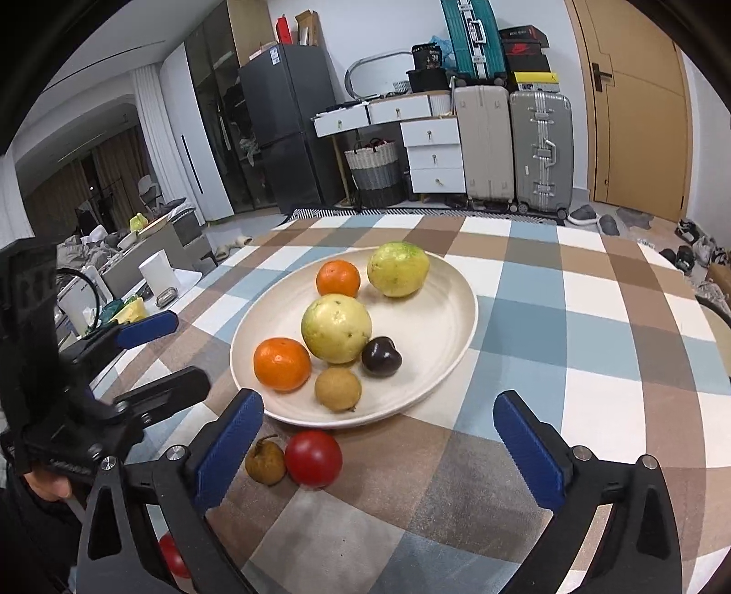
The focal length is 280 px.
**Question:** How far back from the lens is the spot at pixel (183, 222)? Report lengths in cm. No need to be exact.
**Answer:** Depth: 149 centimeters.

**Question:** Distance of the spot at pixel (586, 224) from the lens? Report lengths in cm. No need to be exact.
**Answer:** Its depth is about 126 centimeters.

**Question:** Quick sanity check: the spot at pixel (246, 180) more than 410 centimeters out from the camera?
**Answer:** no

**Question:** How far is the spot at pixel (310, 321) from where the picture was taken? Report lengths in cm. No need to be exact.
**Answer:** It's about 19 centimeters away.

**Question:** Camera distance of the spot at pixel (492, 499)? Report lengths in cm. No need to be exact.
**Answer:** It's 12 centimeters away.

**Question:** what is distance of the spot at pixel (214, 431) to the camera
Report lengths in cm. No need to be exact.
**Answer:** Depth: 7 centimeters.

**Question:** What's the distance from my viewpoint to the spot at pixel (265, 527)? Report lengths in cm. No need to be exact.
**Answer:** Maybe 12 centimeters.

